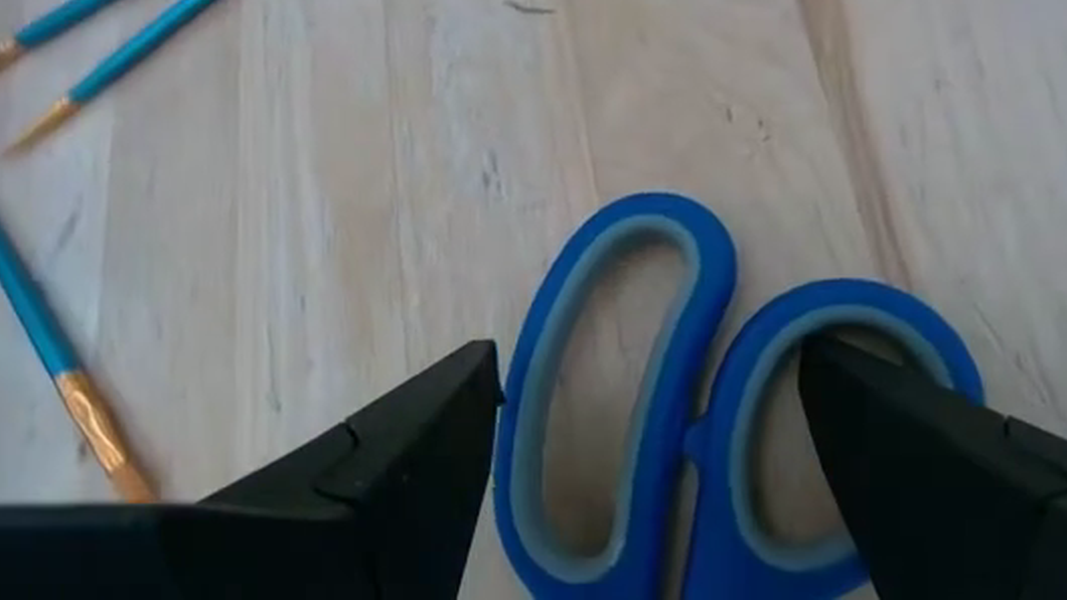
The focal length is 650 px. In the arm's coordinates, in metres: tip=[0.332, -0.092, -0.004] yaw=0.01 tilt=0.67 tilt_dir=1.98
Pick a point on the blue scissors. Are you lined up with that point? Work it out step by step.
Blue scissors: at (719, 387)
Going straight down, the gripper lands at: (645, 357)
Gap right in the image: about 0.012 m
Gap up in the image: about -0.006 m
Image right, in the arm's axes = (cos(yaw), sin(yaw)) = (cos(0.01), sin(0.01)) = (1.000, 0.010)
Image up, in the arm's axes = (-sin(yaw), cos(yaw)) = (-0.010, 1.000)
Move = gap right * image right + gap up * image up = 0.012 * (1.000, 0.010) + (-0.006) * (-0.010, 1.000) = (0.012, -0.006) m
New position = tip + move = (0.332, -0.092) + (0.012, -0.006) = (0.344, -0.098) m
Distance to move = sqrt(0.012^2 + (-0.006)^2) = 0.013 m
Lined up (within 0.02 m)? 0.013 < 0.02, so yes
